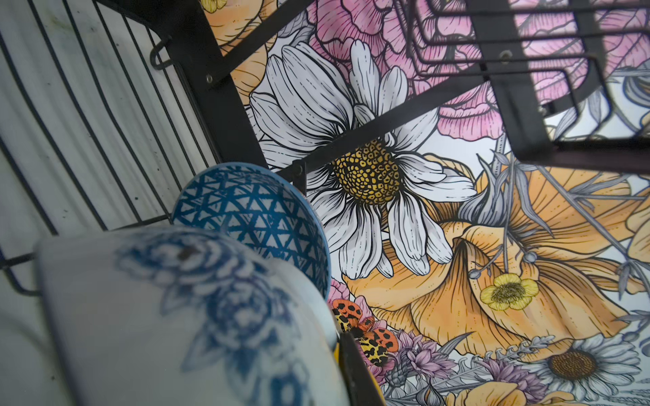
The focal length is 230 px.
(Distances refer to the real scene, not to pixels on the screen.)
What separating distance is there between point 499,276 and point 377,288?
0.165 metres

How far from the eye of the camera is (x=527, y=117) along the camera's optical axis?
5.03 inches

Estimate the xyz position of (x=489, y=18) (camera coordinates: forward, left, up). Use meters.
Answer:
(0.123, -0.092, 0.100)

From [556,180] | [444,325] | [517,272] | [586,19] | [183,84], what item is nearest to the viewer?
[586,19]

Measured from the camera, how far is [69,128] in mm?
131

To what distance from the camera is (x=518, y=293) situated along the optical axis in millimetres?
309

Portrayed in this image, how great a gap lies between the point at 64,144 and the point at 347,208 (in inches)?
10.90

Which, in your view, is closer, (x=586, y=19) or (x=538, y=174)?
(x=586, y=19)

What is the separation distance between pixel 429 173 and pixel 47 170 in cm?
32.7

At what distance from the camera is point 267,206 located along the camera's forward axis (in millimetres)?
181

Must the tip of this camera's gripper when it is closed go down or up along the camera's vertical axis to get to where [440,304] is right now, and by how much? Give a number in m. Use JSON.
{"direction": "down", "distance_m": 0.076}

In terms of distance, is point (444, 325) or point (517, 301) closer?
point (517, 301)

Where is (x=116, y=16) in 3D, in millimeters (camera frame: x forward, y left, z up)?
(174, 154, 143)

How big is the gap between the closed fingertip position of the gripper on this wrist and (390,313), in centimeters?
32.3

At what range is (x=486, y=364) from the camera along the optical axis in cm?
36.1

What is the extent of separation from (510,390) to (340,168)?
432 millimetres

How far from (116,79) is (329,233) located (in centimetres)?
27.8

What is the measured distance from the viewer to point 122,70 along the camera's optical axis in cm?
16.8

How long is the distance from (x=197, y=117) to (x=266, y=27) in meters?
0.094

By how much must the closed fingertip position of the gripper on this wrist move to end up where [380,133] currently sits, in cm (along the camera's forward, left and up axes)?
(6.3, -4.4, 10.3)

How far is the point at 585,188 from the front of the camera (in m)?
0.251

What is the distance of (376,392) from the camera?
6.5cm

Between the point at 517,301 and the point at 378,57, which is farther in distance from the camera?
the point at 517,301

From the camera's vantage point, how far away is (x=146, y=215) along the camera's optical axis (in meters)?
0.148

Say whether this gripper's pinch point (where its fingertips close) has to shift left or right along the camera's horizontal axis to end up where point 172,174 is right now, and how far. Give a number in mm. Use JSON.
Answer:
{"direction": "left", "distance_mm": 111}

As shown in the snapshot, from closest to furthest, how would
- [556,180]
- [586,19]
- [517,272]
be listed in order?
1. [586,19]
2. [556,180]
3. [517,272]

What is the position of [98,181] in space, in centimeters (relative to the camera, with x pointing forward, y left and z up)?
(13.4, 12.9, 1.9)
